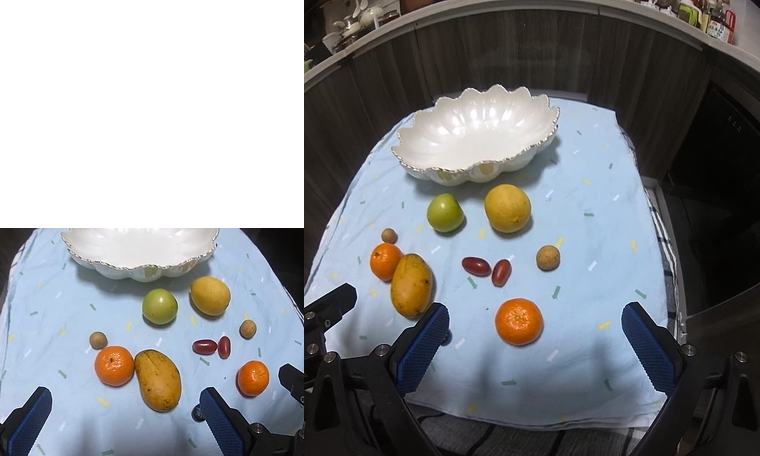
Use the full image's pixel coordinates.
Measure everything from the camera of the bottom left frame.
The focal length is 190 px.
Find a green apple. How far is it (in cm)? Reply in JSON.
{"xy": [159, 306], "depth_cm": 23.7}
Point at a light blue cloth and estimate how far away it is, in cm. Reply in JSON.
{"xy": [54, 323], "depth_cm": 27.9}
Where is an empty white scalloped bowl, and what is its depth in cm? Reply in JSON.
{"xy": [140, 240], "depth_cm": 35.6}
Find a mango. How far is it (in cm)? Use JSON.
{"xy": [158, 378], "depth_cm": 19.8}
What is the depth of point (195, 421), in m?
0.202
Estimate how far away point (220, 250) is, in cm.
33.6
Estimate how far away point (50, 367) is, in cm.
24.6
